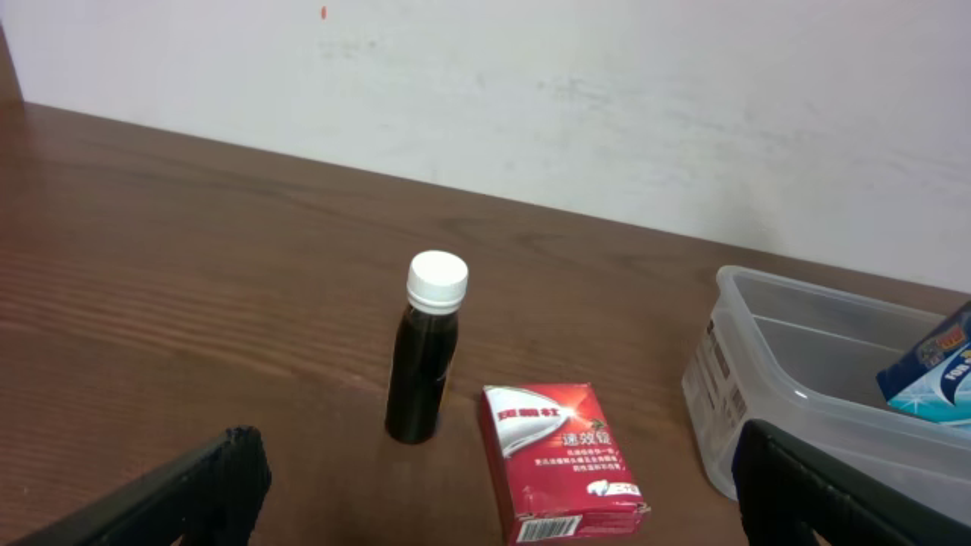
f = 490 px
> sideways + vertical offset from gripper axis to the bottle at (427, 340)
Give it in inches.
The sideways and vertical offset from the gripper's axis to the bottle at (427, 340) is 1.2 inches left and 2.7 inches down.
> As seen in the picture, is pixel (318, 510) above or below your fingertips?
Pixel (318, 510) appears below the fingertips in the picture.
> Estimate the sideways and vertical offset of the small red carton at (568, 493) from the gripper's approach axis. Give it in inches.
The gripper should go 1.6 inches right and 5.2 inches down.
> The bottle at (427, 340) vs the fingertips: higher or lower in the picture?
The bottle at (427, 340) is higher in the picture.
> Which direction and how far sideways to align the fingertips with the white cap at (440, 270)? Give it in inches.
0.9 inches left, approximately.
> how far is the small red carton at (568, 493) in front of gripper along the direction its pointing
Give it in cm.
About 10.0 centimeters, forward only.
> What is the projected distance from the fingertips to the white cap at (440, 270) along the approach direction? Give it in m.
Around 0.144 meters to go.
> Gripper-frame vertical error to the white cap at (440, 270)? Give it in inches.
In the gripper frame, the vertical correction needed to align with the white cap at (440, 270) is 1.2 inches down.
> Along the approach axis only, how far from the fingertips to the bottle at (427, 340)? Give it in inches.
Approx. 5.5 inches.
